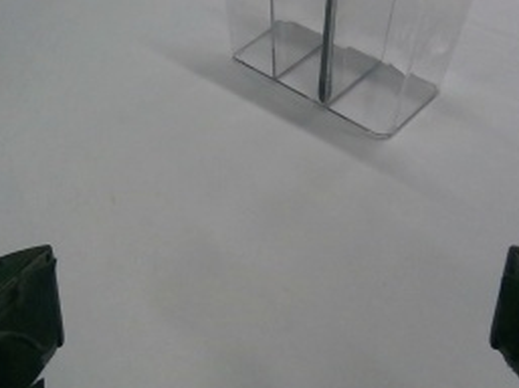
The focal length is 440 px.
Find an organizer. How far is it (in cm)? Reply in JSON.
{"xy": [354, 51], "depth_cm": 21.9}
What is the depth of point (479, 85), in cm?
26.3
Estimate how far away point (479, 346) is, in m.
0.18
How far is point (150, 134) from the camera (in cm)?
27.0
